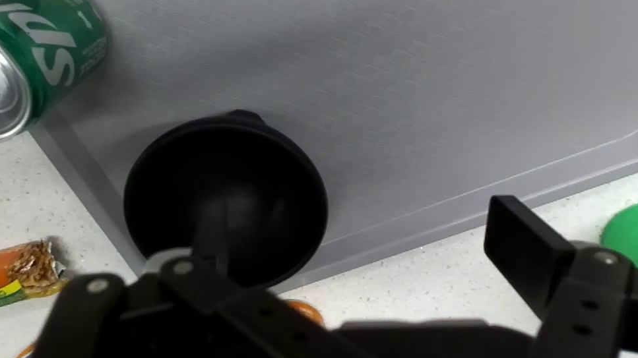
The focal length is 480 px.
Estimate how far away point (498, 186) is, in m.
0.345
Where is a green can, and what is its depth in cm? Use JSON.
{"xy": [0, 57], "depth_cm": 20.3}
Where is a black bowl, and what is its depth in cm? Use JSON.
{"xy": [223, 176], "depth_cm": 32.9}
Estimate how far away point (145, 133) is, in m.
0.333
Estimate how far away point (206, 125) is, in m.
0.262
